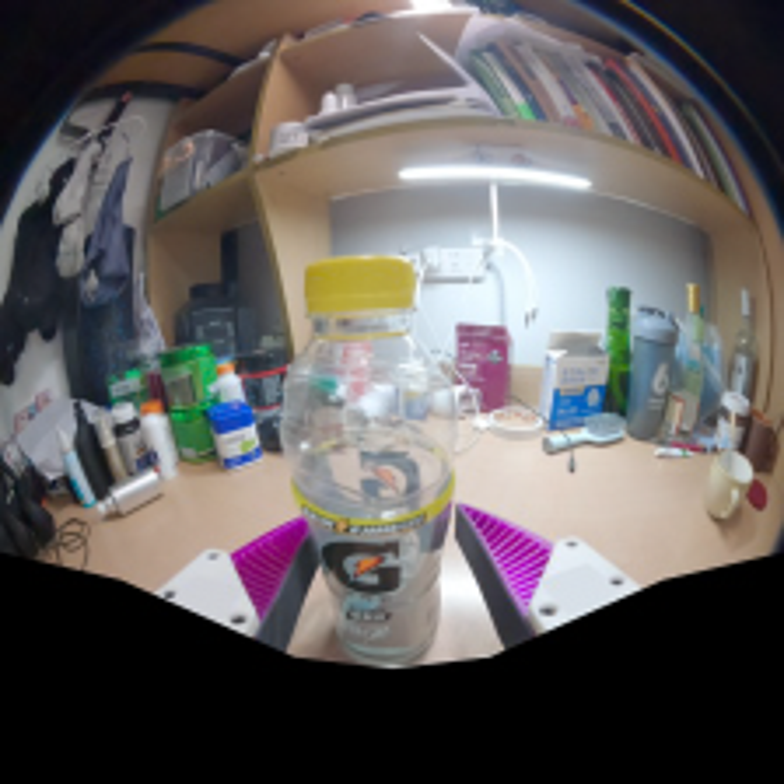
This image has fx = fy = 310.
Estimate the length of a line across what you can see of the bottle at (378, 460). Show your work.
Actual size: about 5.2 cm
Edges: (288, 460), (449, 460)
Size in the image = 449 - 288 = 161 px
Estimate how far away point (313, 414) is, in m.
0.087
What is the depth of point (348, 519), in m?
0.090
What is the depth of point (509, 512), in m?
0.294
